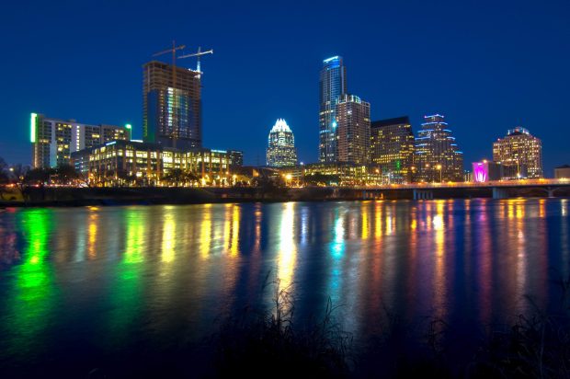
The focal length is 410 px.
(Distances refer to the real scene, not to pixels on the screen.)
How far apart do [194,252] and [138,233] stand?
1368cm

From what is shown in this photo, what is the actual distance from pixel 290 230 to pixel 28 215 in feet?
145

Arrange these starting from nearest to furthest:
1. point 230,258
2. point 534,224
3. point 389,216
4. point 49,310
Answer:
1. point 49,310
2. point 230,258
3. point 534,224
4. point 389,216

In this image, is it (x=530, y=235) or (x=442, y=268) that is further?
(x=530, y=235)

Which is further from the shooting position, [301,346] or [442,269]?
[442,269]

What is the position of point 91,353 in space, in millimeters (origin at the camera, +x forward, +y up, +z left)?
(8492, -3395, 4004)

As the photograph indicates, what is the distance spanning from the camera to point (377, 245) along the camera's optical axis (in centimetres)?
2597

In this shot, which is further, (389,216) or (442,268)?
(389,216)

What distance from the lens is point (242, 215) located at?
61406 mm

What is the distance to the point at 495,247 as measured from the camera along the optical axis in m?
24.3

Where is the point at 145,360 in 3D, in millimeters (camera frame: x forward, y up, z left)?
(8188, -3402, 2778)

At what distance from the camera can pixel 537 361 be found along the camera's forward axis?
5246 mm

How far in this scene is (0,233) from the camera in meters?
34.3

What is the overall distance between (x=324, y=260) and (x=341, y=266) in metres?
1.60

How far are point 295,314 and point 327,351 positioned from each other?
415 centimetres

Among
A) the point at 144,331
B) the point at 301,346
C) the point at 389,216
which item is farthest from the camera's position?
the point at 389,216

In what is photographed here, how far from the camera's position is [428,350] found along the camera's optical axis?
8.37 meters

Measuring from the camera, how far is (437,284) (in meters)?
14.6

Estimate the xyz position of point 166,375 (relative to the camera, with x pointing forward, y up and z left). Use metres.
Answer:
(7.54, -3.42, 2.17)

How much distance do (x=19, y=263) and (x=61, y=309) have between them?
33.4 feet

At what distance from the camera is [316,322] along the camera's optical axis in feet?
33.3

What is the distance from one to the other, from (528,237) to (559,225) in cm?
1391

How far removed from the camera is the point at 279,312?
7984 millimetres
